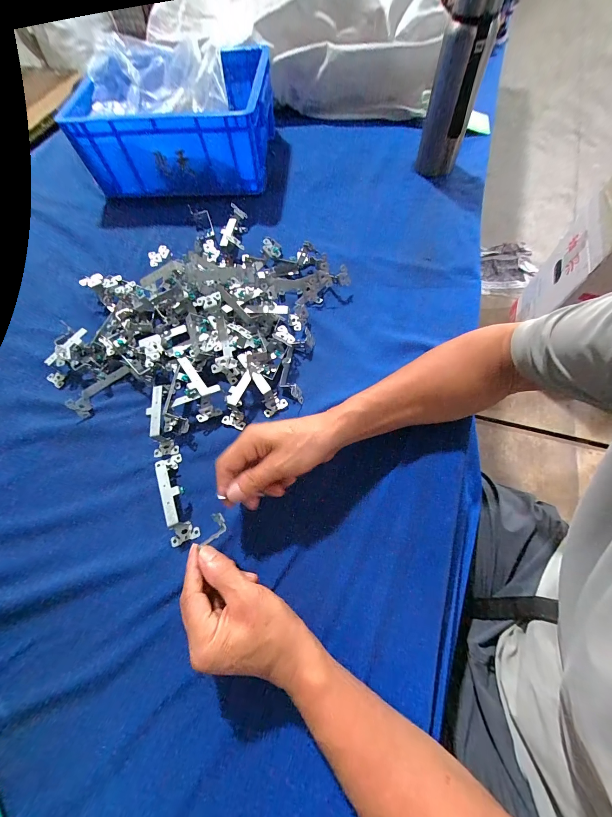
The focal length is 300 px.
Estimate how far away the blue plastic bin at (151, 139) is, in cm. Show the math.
Edges: (56, 121), (273, 121)
True size ≈ 40.2 cm
Size in pixels = 273 - 56 = 217 px
Depth = focal length · true size / size in pixels = 300 · 40.2 / 217 = 55.6 cm
